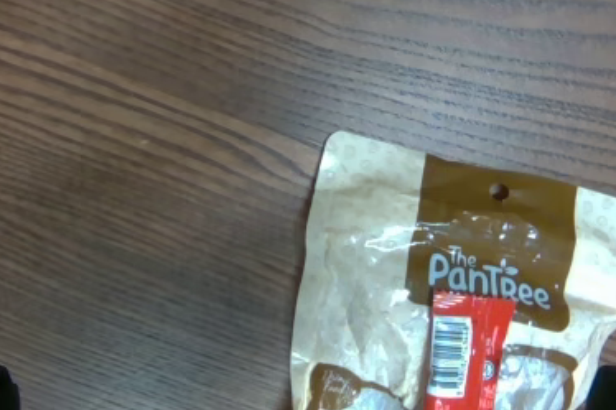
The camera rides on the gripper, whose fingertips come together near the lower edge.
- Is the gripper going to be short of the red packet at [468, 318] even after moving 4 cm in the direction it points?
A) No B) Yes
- B
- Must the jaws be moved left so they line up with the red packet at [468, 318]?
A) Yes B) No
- B
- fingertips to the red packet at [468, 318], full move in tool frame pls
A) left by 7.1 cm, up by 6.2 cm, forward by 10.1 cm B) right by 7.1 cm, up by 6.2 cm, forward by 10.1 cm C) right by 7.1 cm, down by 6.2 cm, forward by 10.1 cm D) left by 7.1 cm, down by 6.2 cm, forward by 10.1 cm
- C
